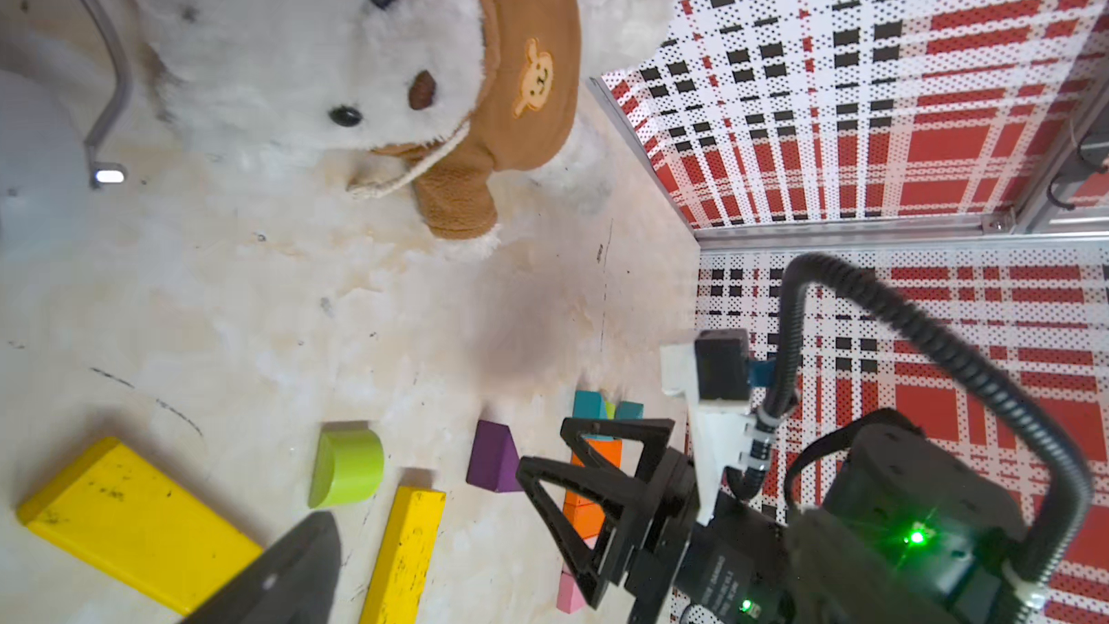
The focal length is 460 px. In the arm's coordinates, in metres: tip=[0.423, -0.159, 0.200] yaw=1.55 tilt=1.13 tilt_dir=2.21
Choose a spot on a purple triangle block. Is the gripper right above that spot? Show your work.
Purple triangle block: at (494, 457)
Going straight down, the gripper lands at: (175, 438)
Offset right in the picture ≈ 0.180 m
Offset up in the picture ≈ -0.041 m
Picture right, in the arm's axes = (cos(yaw), sin(yaw)) = (cos(1.55), sin(1.55)) = (0.021, 1.000)
Picture up, in the arm's axes = (-sin(yaw), cos(yaw)) = (-1.000, 0.021)
Move = offset right · picture right + offset up · picture up = 0.180 · (0.021, 1.000) + (-0.041) · (-1.000, 0.021) = (0.045, 0.179) m
New position = tip + move = (0.423, -0.159) + (0.045, 0.179) = (0.468, 0.020) m
Length of the move = √(0.045² + 0.179²) = 0.185 m
Lined up (within 0.02 m)? 0.185 ≥ 0.02, so no
